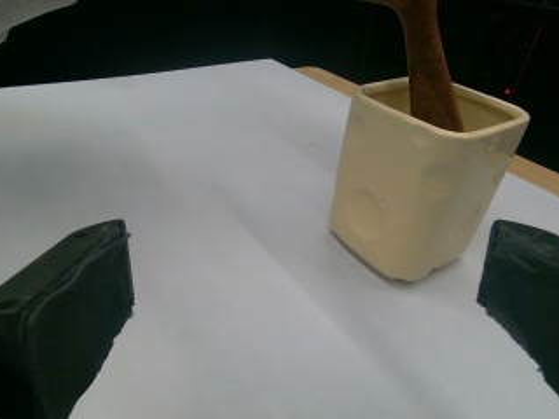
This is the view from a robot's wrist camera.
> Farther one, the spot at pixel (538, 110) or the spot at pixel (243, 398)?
spot at pixel (538, 110)
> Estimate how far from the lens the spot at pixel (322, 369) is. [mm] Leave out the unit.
199
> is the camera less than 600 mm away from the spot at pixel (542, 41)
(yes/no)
no
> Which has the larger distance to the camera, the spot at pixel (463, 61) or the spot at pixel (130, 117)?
spot at pixel (463, 61)
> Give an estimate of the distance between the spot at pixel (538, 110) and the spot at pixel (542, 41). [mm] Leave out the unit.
298
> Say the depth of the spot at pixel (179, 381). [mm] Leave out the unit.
187
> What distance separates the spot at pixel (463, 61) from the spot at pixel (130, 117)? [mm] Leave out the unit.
1392
